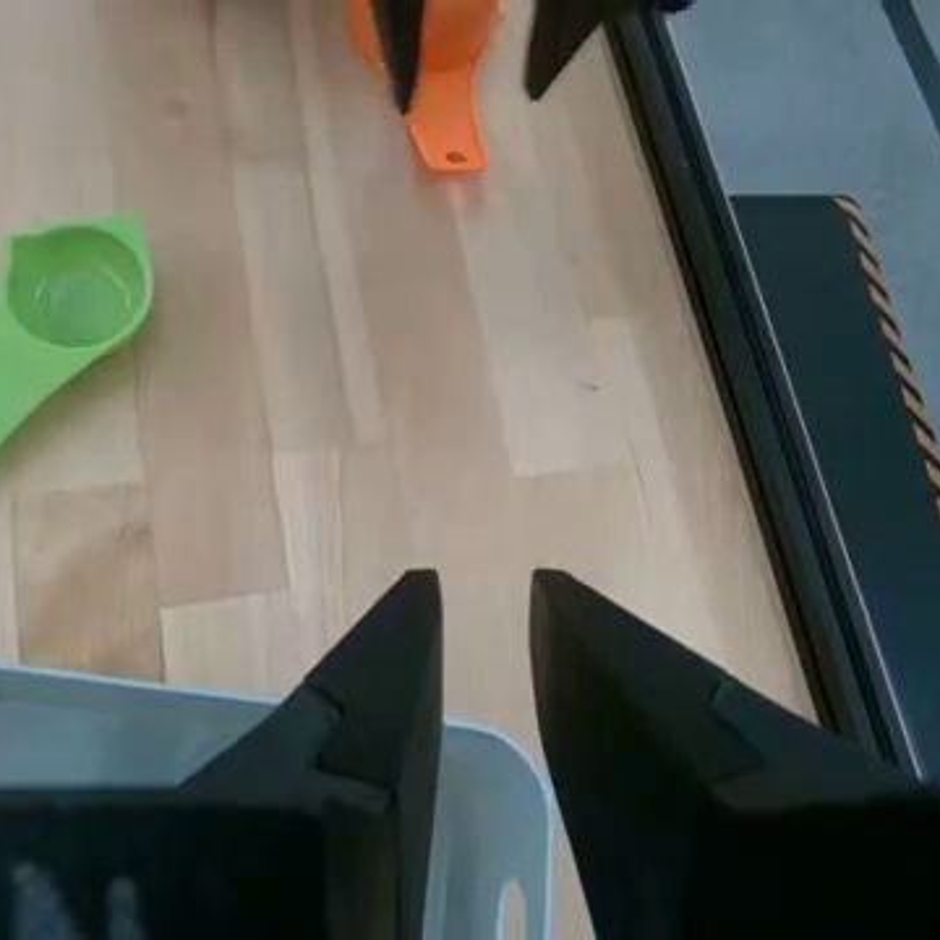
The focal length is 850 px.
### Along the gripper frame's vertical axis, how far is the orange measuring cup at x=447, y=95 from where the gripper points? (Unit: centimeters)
It's 8.0 centimeters up in the gripper's frame.

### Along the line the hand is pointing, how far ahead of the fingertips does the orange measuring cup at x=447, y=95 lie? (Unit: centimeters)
Estimated 32.2 centimeters.

